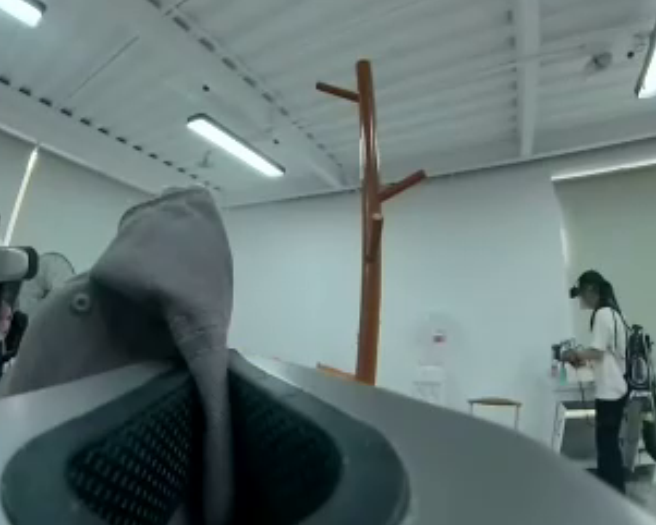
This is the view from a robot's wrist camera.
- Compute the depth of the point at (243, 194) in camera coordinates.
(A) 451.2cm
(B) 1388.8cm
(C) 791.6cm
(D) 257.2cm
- A
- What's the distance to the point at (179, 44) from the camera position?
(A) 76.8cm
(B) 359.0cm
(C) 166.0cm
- C
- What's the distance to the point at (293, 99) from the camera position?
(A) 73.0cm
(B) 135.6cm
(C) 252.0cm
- C
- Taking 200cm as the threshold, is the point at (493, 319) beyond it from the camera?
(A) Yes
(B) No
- A
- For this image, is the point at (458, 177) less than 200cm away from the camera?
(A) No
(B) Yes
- A
